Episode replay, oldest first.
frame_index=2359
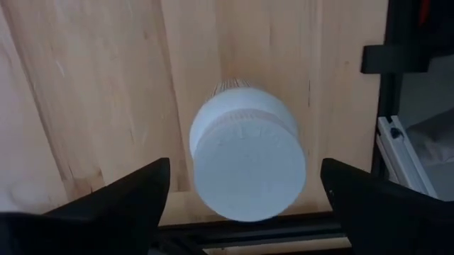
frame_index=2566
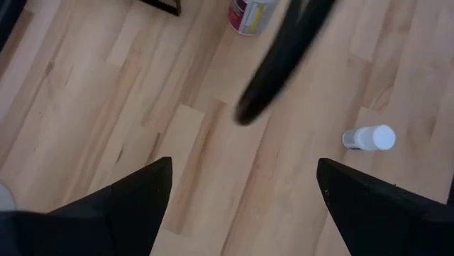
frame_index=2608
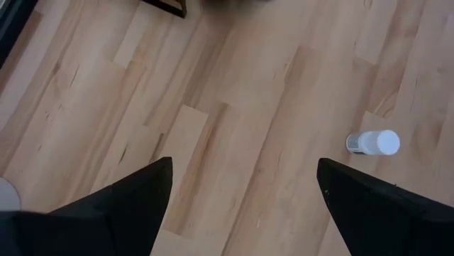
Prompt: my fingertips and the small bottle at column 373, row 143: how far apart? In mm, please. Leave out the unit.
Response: 272

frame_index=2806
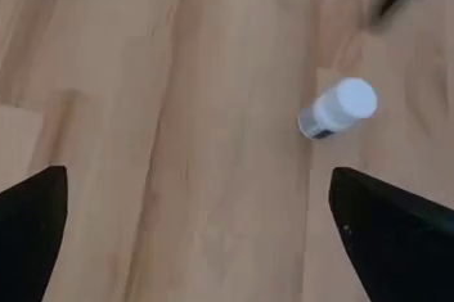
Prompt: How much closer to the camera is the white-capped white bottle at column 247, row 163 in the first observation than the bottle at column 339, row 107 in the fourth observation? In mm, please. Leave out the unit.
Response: 219

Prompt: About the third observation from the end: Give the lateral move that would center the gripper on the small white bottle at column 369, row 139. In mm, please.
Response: 182 to the right

